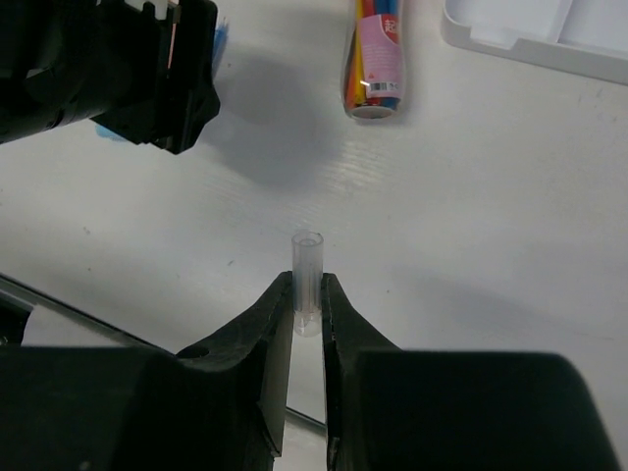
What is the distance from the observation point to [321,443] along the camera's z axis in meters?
0.344

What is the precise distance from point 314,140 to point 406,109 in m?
0.080

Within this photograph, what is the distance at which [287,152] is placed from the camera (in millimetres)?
337

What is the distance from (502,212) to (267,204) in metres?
0.196

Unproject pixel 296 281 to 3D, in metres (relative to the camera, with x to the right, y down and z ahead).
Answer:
(-0.009, 0.018, 0.141)

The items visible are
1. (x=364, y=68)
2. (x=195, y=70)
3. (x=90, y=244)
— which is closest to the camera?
(x=195, y=70)

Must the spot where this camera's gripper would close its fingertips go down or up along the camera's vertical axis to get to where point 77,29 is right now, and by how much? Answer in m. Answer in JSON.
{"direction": "up", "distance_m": 0.096}

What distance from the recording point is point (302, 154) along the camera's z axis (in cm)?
33.4

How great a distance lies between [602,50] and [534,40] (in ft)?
0.191

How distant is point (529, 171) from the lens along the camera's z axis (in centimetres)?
29.5

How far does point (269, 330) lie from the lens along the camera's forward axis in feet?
0.296

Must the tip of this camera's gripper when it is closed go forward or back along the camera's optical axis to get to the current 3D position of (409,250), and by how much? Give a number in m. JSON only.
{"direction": "forward", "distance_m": 0.170}

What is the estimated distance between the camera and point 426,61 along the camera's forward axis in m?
0.306

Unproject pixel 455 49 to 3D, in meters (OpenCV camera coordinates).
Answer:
(0.105, -0.144, 0.301)

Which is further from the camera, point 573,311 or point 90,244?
point 90,244

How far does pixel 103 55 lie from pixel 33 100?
4.4cm

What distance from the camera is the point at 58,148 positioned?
39.2cm

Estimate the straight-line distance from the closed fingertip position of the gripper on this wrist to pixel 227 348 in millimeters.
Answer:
73

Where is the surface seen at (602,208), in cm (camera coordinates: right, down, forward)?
(21.0, -1.8, 28.5)

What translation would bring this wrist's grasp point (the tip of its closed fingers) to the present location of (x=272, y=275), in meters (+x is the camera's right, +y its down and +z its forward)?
(-0.040, 0.019, 0.199)

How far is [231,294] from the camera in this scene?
1.178 feet

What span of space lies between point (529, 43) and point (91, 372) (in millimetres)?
318

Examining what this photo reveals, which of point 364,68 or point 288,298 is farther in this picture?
point 364,68

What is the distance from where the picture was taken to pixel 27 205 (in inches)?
15.97

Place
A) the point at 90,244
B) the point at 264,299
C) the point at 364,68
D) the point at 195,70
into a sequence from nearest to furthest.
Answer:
the point at 264,299
the point at 195,70
the point at 364,68
the point at 90,244

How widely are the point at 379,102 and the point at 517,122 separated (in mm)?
111
